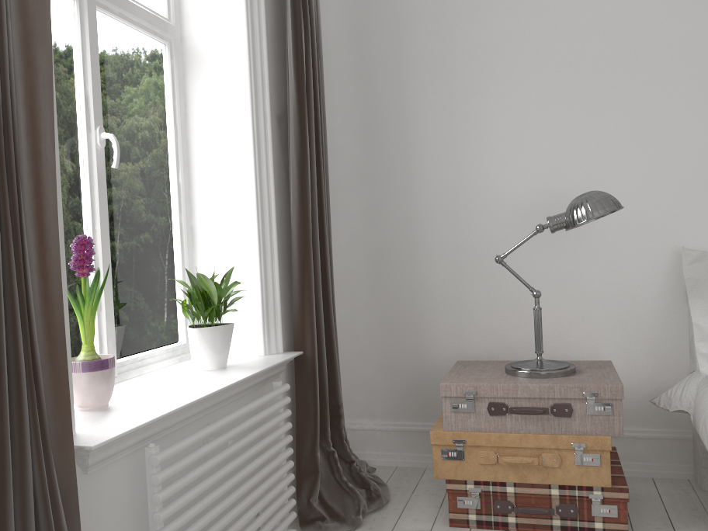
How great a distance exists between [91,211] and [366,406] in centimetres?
178

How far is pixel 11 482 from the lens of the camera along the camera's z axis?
49.9 inches

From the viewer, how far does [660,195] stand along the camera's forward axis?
9.95ft

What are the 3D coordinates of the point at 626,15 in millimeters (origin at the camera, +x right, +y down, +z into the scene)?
(1198, -1100, 3044)

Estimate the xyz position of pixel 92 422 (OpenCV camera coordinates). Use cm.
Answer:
(-65, 39, 170)

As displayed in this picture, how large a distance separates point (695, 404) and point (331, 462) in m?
1.41

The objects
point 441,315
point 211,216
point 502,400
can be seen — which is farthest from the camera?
point 441,315

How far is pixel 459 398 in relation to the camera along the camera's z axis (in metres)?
2.59

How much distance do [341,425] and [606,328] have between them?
4.15ft

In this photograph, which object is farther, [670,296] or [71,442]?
[670,296]

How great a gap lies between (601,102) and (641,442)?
1525 mm

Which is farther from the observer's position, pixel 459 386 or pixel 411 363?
pixel 411 363

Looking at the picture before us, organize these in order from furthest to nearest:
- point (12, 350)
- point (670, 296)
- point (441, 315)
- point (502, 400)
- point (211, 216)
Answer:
point (441, 315), point (670, 296), point (211, 216), point (502, 400), point (12, 350)

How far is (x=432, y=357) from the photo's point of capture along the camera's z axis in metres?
3.34

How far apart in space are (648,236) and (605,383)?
89 cm

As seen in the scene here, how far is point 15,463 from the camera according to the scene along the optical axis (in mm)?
1288

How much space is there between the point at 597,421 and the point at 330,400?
1084 mm

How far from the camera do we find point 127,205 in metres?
2.39

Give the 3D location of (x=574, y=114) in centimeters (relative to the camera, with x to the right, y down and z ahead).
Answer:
(99, -68, 312)

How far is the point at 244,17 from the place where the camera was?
2.65 metres

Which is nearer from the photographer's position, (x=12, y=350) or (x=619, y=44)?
(x=12, y=350)

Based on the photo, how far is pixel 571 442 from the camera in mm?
2482

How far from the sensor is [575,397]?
2.47m
